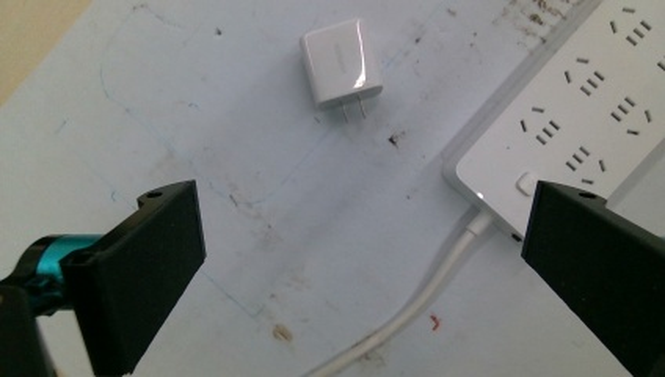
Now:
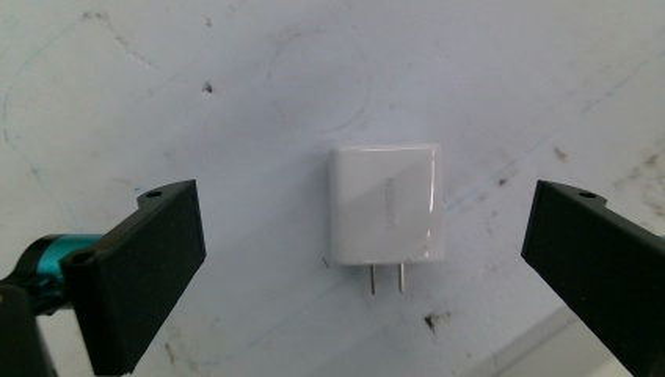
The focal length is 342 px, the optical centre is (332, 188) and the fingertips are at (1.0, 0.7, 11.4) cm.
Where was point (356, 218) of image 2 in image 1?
[322, 72]
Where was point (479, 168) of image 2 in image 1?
[400, 35]
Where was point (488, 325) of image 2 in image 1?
[431, 134]
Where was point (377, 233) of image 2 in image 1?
[336, 77]
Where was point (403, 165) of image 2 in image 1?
[342, 34]
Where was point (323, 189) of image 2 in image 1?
[302, 71]
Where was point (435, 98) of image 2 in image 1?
out of view
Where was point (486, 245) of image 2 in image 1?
[417, 83]
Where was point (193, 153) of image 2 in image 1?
[219, 73]
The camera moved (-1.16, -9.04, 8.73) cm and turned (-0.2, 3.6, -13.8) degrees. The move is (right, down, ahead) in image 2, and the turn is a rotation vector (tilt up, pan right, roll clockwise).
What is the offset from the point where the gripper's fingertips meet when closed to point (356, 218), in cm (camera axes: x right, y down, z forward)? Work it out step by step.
In image 1: (322, 72)
Lens distortion: small
Corrected for the turn = (322, 72) rotated by (0.2, -3.6, 13.8) degrees = (329, 69)
Shift in y = 69 - 218 = -149 px
Pixels from centre = 69 - 188 = -119 px
Depth = (focal length * move down - pixels from centre * move ahead) / shift = (342 * (-9.04) - (-119) * 8.73) / (-149) = (-3091.68 - (-1038.87)) / (-149) = -2052.81 / (-149) = 13.8 cm
Right of the camera = (x - centre x) * depth / focal length = (356 - 332) * 13.8 / 342 = 1.0 cm
Down from the camera = (y - centre y) * depth / focal length = (218 - 188) * 13.8 / 342 = 1.2 cm
From the fingertips = (right, down, depth) - fingertips = (1.0, 1.2, 13.8) - (1.0, 0.7, 11.4) = (0.0, 0.5, 2.4) cm
Would closing now pinch that exact spot? no
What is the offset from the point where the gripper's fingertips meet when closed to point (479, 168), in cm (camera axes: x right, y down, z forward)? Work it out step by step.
In image 1: (400, 35)
Lens distortion: small
Corrected for the turn = (400, 35) rotated by (0.2, -3.6, 13.8) degrees = (412, 54)
Shift in y = 54 - 168 = -114 px
Pixels from centre = 54 - 188 = -134 px
Depth = (focal length * move down - pixels from centre * move ahead) / shift = (342 * (-9.04) - (-134) * 8.73) / (-114) = (-3091.68 - (-1169.82)) / (-114) = -1921.86 / (-114) = 16.9 cm
Right of the camera = (x - centre x) * depth / focal length = (479 - 332) * 16.9 / 342 = 7.3 cm
Down from the camera = (y - centre y) * depth / focal length = (168 - 188) * 16.9 / 342 = -1.0 cm
From the fingertips = (right, down, depth) - fingertips = (7.3, -1.0, 16.9) - (1.0, 0.7, 11.4) = (6.3, -1.7, 5.5) cm
Would closing now pinch that exact spot? no
